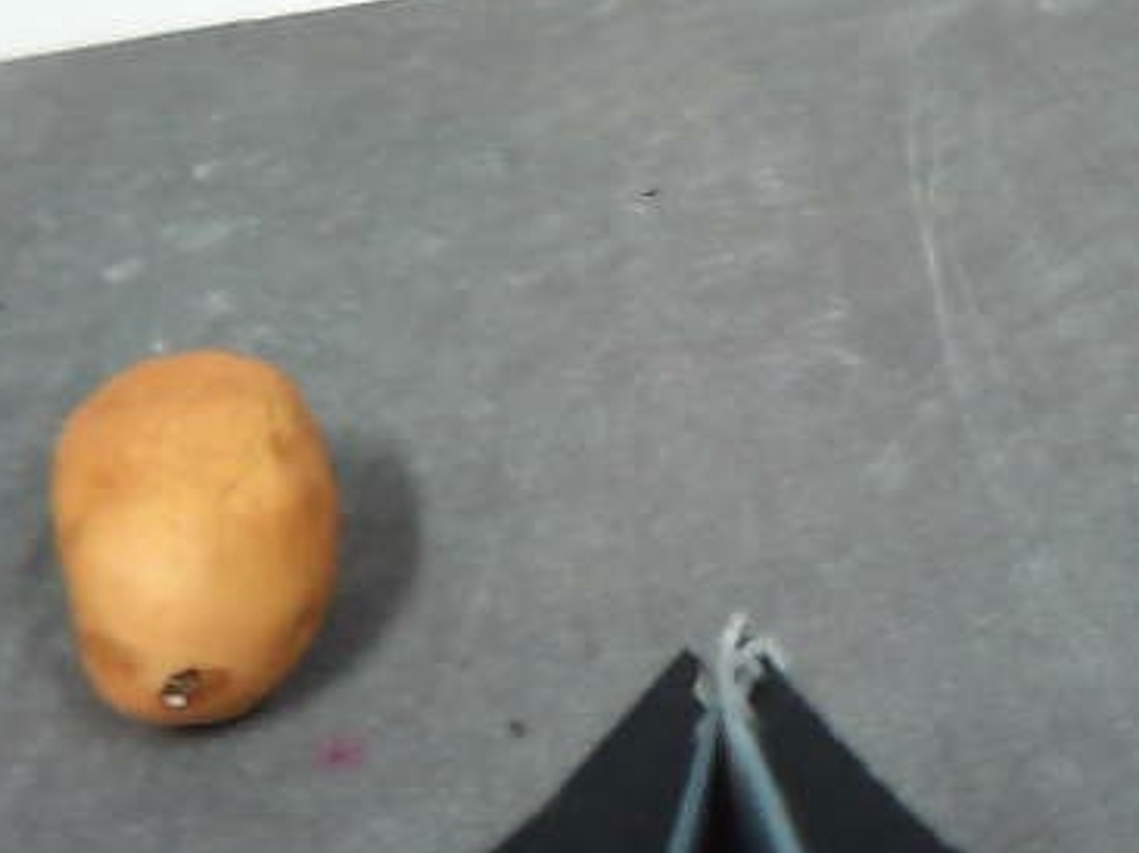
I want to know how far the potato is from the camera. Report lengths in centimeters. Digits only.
28.2
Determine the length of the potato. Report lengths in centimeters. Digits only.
8.4
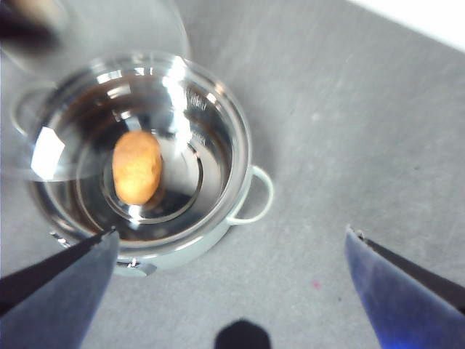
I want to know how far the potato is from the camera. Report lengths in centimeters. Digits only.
37.6
